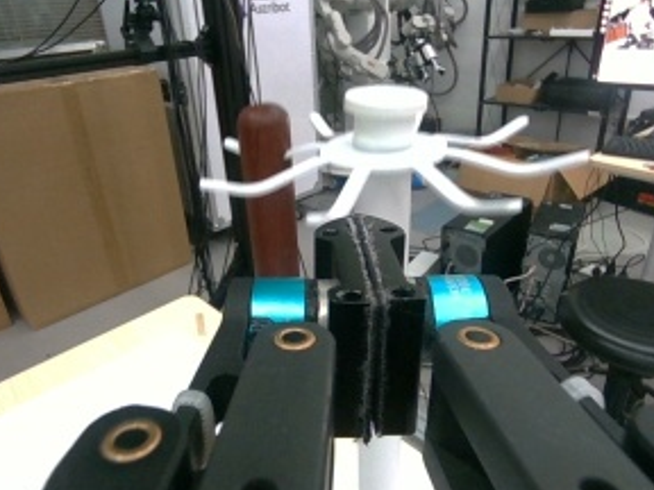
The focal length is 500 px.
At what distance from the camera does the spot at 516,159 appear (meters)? 2.64
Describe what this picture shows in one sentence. A black robot gripper with shiny blue parts is in front of a white rack with several curved arms and a brown rounded handle, in a cluttered room with cardboard boxes, cables, shelves and a black stool.
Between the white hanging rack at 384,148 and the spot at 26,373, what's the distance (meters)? 0.76
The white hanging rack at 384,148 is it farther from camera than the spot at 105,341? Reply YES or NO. NO.
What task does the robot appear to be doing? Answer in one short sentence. It seems to be hanging an object with a brown handle on a white rack, or taking it off.
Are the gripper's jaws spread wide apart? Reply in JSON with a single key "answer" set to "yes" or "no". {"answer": "no"}
